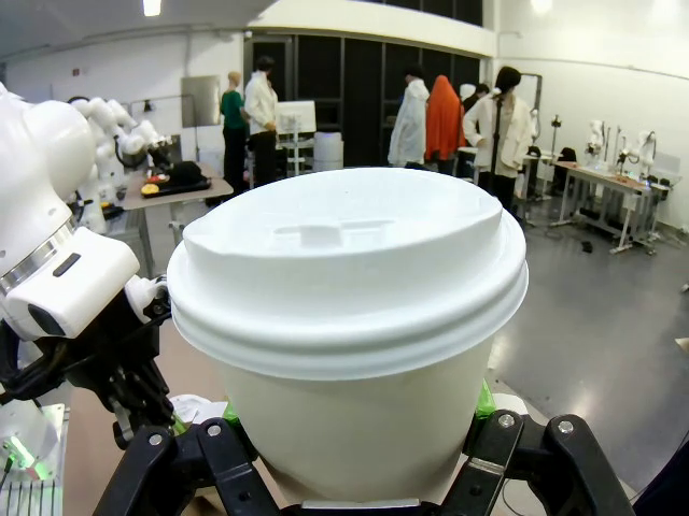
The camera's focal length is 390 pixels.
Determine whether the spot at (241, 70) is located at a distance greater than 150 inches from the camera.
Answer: yes
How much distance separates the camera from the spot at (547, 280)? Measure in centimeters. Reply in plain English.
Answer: In this image, the depth of the spot at (547, 280) is roughly 307 centimeters.
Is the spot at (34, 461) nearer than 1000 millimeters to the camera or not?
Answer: yes
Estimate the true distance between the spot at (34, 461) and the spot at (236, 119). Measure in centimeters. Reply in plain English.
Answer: The 3D distance between the spot at (34, 461) and the spot at (236, 119) comes to 431 centimeters.
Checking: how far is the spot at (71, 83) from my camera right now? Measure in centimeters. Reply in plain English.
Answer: From the lens, the spot at (71, 83) is about 429 centimeters away.
